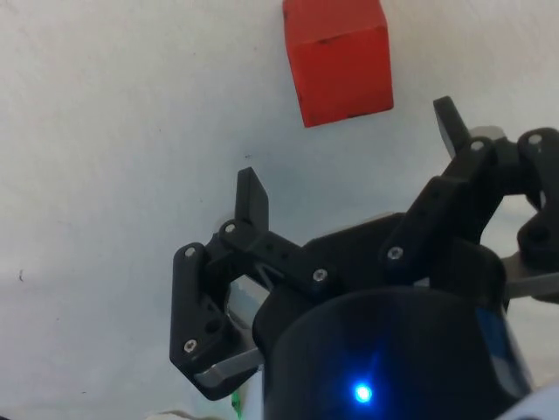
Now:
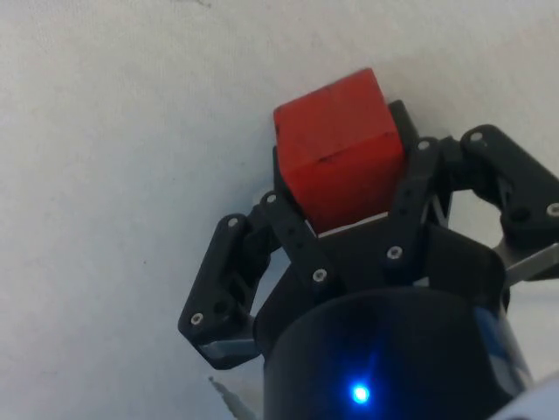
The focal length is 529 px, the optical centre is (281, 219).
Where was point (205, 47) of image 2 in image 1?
out of view
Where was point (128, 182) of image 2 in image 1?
[155, 51]
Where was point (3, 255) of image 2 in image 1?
[41, 103]
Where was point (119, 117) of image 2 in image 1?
out of view
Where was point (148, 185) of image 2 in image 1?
[172, 57]
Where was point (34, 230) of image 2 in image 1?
[70, 83]
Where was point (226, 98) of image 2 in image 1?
out of view
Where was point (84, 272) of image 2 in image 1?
[107, 131]
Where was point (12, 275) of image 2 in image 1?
[46, 123]
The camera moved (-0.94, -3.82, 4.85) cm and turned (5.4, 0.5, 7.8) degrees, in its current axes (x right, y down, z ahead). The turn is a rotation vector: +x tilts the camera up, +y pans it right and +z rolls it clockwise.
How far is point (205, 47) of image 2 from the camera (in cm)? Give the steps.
Same point in image 1: out of view, so can't triangulate
Depth ≈ 22.7 cm
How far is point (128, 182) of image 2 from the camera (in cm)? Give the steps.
Same point in image 1: (155, 51)
Lens distortion: small
Without the rotation = (155, 51) rotated by (-5.4, -0.5, -7.8) degrees = (135, 122)
Parallax in y = 122 - 182 = -60 px
Pixels from centre = 122 - 219 = -97 px
Depth = (focal length × move down - pixels from centre × move ahead) / parallax = (529 × (-3.82) - (-97) × 4.85) / (-60) = (-2020.78 - (-470.45)) / (-60) = -1550.33 / (-60) = 25.8 cm
